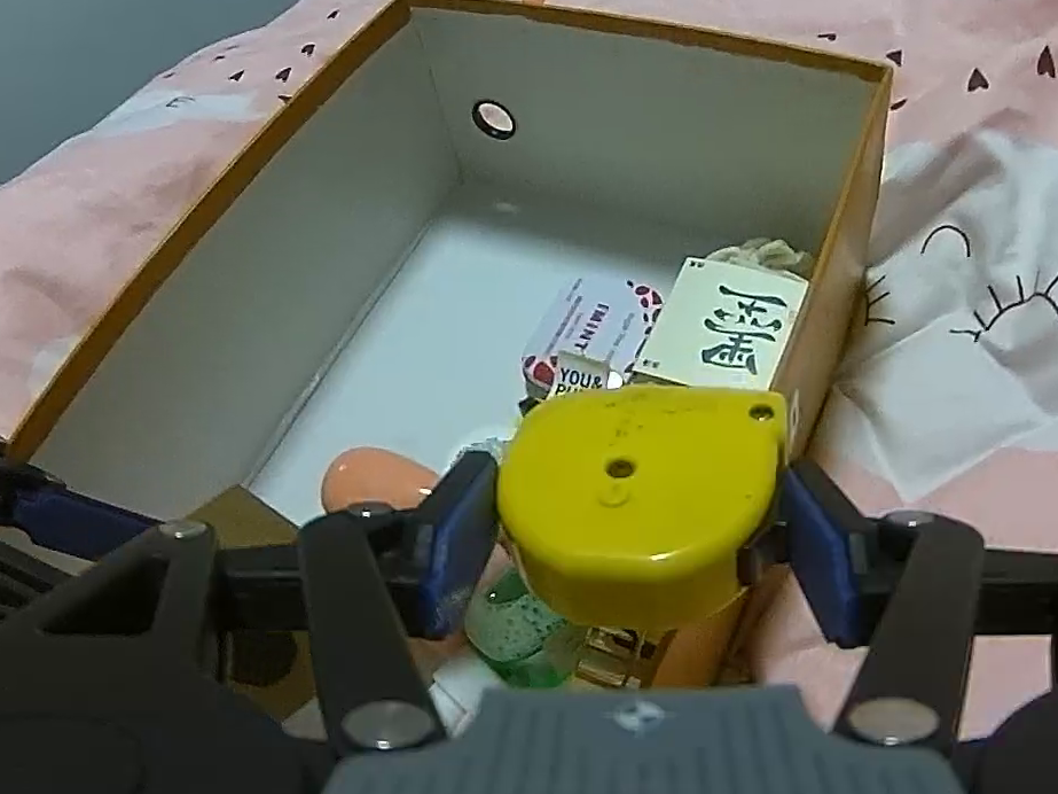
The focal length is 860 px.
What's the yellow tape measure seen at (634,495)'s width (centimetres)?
~4.2 centimetres
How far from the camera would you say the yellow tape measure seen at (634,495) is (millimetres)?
~133 millimetres
